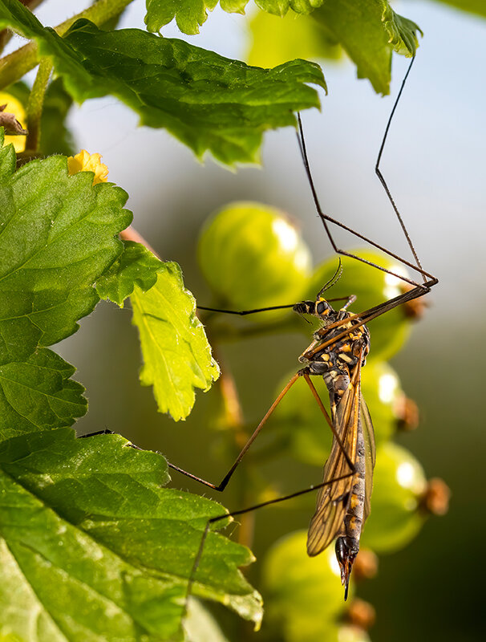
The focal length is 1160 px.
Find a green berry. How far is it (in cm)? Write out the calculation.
Location: (253, 257)
Opposite edges: (207, 221), (302, 294)
Apparent span = √((302 − 207)² + (294 − 221)²) = 120 px
Physical span ≈ 1.0 cm
Depth = focal length × physical span ÷ apparent span = 1160 × 1.0 ÷ 120 = 9.7 cm
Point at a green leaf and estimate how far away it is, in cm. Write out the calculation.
Location: (162, 327)
Opposite edges: (127, 241), (192, 405)
Apparent span = √((192 − 127)² + (405 − 241)²) = 176 px
Physical span ≈ 1.1 cm
Depth = focal length × physical span ÷ apparent span = 1160 × 1.1 ÷ 176 = 7.2 cm
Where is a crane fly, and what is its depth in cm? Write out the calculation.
Location: (345, 396)
Opposite edges: (345, 596), (413, 58)
Apparent span = √((413 − 345)² + (596 − 58)²) = 542 px
Physical span ≈ 4.2 cm
Depth = focal length × physical span ÷ apparent span = 1160 × 4.2 ÷ 542 = 9.0 cm
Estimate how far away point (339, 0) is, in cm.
7.3
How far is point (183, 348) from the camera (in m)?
0.072
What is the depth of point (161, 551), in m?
0.064
